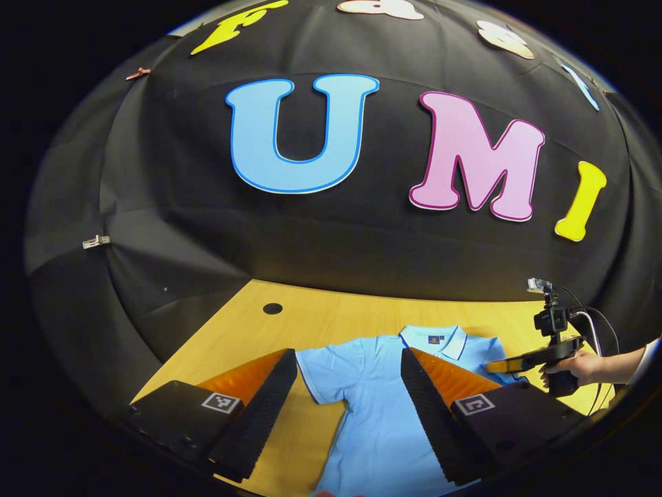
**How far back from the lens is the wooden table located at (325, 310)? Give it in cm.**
approx. 57.2 centimetres

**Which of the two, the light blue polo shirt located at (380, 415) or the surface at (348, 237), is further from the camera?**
the surface at (348, 237)

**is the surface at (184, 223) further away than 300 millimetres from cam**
yes

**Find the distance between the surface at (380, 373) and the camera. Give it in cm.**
approx. 35.3 centimetres

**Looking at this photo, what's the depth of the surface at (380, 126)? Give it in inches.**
approx. 14.6 inches

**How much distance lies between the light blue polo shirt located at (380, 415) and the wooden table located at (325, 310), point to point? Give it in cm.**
approx. 35.1 centimetres

